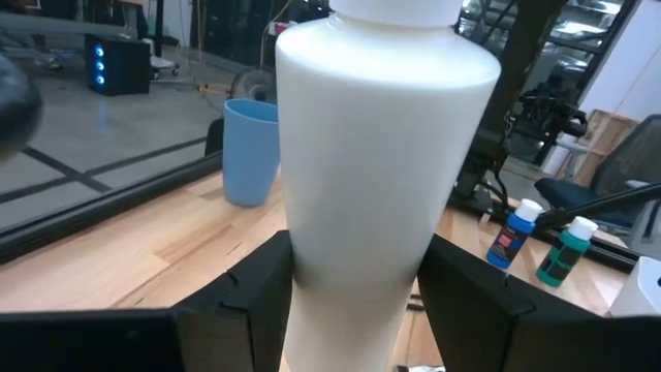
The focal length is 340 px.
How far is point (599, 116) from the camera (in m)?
3.67
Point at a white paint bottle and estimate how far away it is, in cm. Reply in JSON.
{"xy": [386, 82], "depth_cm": 5.4}
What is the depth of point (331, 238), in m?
0.08
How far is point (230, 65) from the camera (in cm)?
476.7
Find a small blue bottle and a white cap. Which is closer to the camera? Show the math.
Small blue bottle: pixel (514, 233), depth ≈ 44.7 cm
White cap: pixel (407, 17), depth ≈ 5.6 cm
Comparison: 5.6 < 44.7
Closer: white cap
